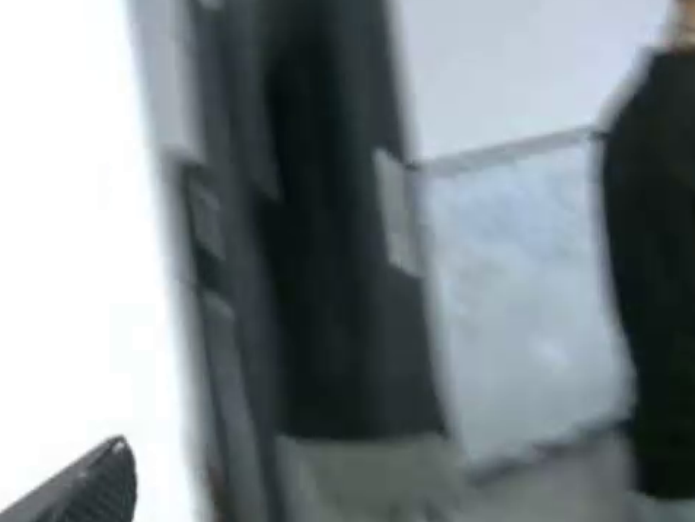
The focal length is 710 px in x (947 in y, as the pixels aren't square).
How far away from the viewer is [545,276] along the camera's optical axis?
276.3 cm

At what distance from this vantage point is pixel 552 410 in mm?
2755

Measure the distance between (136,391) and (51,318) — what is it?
0.259 ft

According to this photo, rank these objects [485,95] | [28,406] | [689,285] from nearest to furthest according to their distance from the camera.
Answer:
[28,406]
[689,285]
[485,95]

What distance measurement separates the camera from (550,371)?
2.75 metres

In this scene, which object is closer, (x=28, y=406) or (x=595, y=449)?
(x=28, y=406)

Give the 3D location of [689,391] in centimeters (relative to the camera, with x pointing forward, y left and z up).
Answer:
(108.8, -54.0, -15.4)

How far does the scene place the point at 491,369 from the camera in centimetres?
271.0

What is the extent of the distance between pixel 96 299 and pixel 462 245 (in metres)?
2.23

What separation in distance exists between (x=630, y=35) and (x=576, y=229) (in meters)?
0.64

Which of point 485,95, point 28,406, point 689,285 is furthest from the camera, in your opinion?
point 485,95

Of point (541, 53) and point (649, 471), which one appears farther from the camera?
point (541, 53)

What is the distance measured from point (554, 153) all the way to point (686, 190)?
5.790 ft

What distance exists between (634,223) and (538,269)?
1638mm

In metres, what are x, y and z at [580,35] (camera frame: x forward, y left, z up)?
(2.861, -0.924, 0.655)

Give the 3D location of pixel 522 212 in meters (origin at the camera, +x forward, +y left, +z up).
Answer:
(2.762, -0.682, 0.133)

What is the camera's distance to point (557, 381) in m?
2.76

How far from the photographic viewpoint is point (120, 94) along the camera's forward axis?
23.82 inches

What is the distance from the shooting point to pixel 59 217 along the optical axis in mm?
584

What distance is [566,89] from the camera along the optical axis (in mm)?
2828

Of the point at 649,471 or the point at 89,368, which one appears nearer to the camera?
the point at 89,368

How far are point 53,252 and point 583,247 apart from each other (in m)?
2.51

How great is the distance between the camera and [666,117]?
1.10 meters
